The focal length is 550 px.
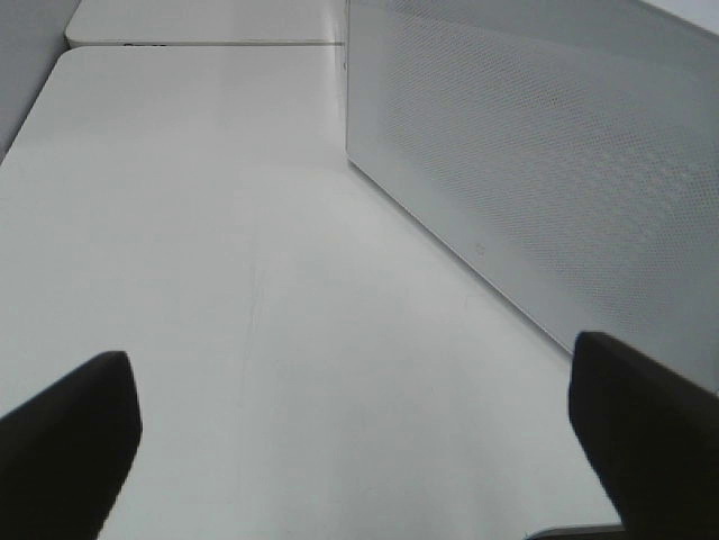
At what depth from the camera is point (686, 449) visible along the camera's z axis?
3.32 inches

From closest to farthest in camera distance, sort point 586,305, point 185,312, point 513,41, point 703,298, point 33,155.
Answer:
point 703,298 → point 513,41 → point 586,305 → point 185,312 → point 33,155

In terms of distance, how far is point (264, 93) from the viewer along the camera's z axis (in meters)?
0.61

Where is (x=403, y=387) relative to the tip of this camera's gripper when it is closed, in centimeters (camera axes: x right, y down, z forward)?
(3.3, 6.8, 26.9)

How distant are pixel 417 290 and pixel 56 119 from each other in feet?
1.37

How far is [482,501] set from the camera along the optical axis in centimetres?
34.2

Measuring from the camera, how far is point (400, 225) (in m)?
0.49

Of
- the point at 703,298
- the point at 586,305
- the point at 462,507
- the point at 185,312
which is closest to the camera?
the point at 703,298

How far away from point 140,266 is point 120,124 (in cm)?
19.7

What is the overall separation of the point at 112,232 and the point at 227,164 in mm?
123

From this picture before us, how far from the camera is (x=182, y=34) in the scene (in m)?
0.69

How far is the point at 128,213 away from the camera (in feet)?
1.62

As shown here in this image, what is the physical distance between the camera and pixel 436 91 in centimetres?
39.0

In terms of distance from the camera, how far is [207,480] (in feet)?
1.14

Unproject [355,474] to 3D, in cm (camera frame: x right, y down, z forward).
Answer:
(-0.1, 14.4, 35.1)

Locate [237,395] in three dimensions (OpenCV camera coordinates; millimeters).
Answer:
(-83, 103, 384)

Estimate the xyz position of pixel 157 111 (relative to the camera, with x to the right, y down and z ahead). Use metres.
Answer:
(-0.211, -0.141, 0.590)

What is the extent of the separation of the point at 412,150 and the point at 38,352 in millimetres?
317

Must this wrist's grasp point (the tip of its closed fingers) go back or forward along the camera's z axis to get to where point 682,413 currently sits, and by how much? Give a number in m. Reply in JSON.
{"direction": "back", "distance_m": 0.035}

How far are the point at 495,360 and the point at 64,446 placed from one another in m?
0.35

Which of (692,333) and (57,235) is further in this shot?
(57,235)

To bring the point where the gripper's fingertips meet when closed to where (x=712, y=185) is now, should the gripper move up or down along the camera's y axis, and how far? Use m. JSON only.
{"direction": "up", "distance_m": 0.060}

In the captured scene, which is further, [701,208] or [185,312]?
[185,312]

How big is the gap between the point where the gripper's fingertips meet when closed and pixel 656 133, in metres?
0.23

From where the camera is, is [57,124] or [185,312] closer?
[185,312]

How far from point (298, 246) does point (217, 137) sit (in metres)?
0.17

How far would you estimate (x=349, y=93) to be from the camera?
0.48 meters
